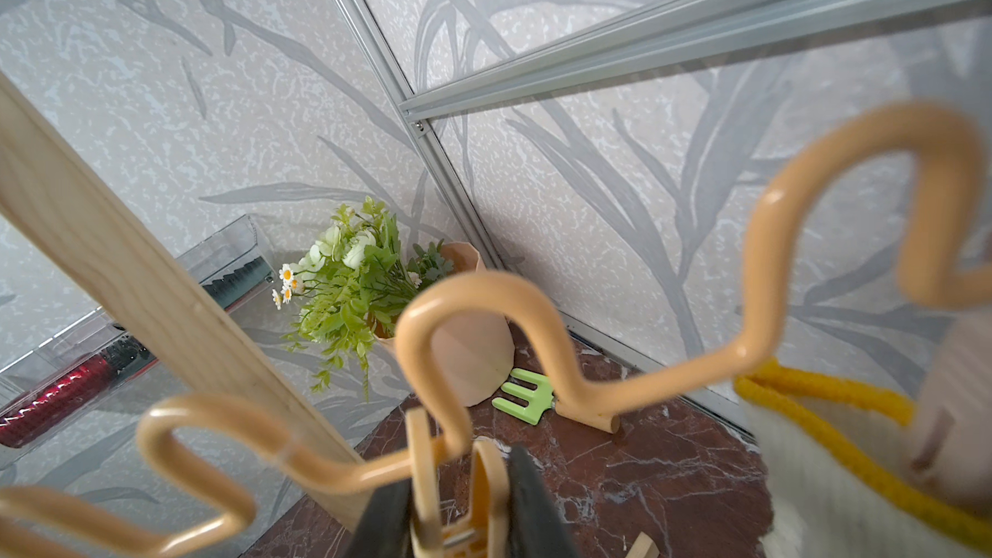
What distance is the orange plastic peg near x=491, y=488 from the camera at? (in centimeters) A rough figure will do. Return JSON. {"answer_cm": 8}
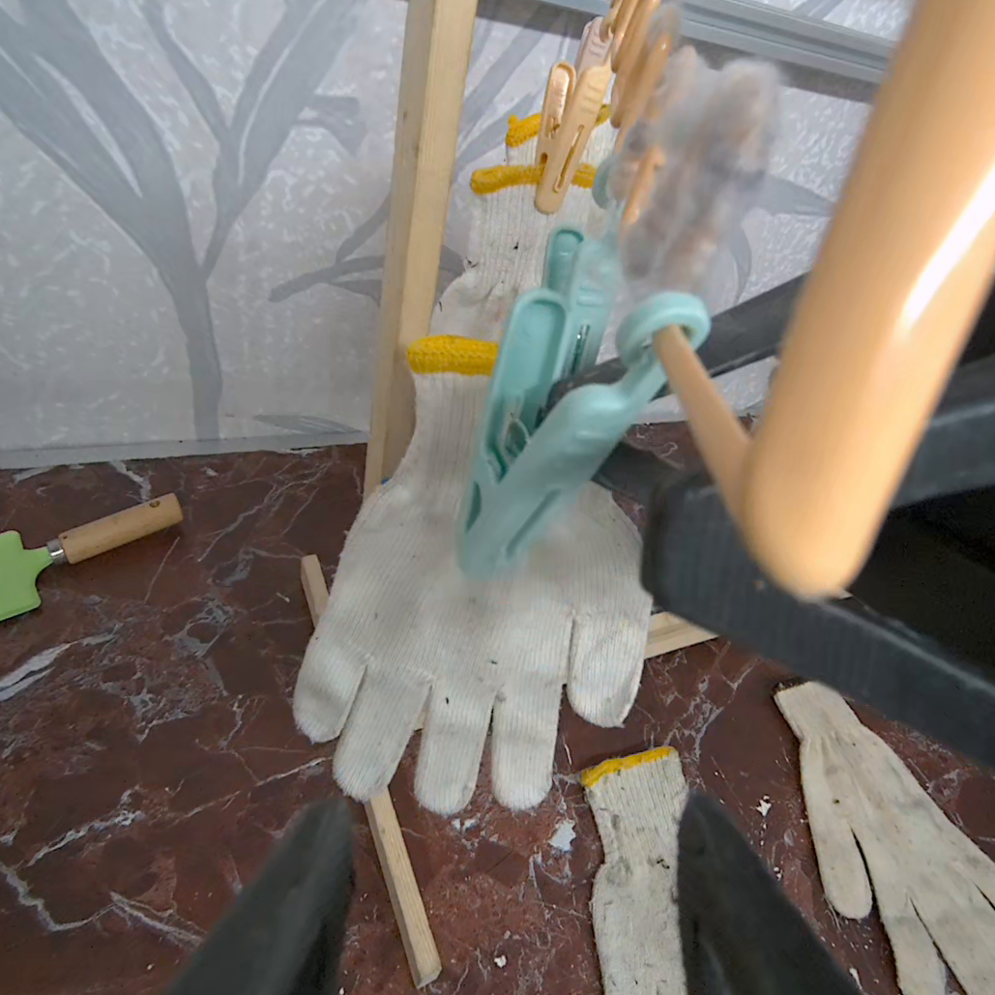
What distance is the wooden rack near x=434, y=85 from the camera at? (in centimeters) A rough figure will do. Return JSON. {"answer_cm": 18}
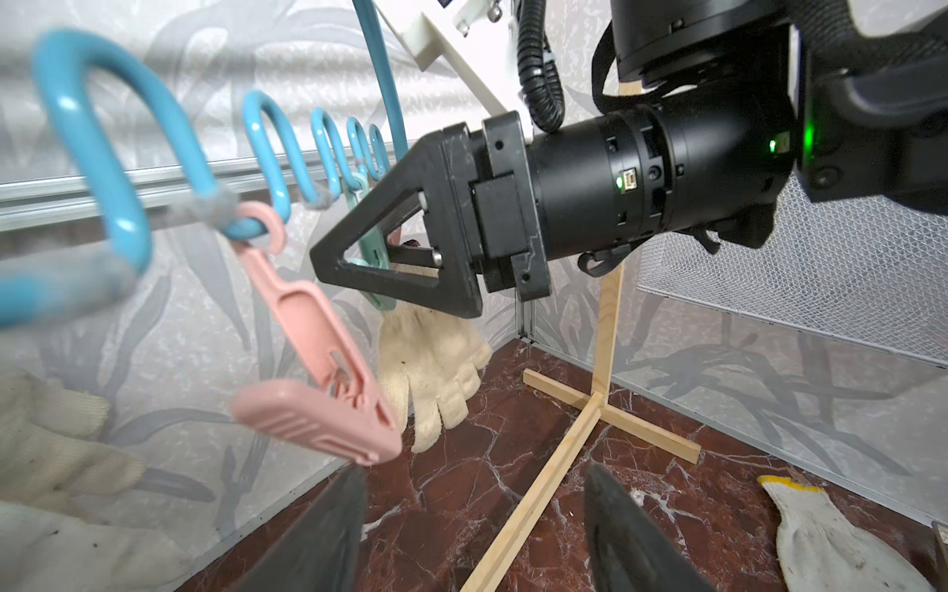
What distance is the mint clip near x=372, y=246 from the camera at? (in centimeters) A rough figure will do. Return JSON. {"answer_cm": 17}
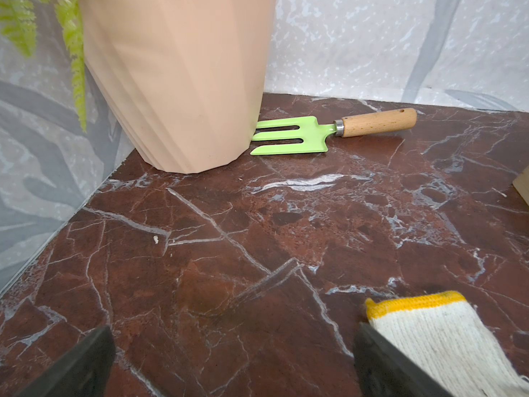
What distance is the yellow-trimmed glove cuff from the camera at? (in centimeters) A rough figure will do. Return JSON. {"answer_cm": 16}
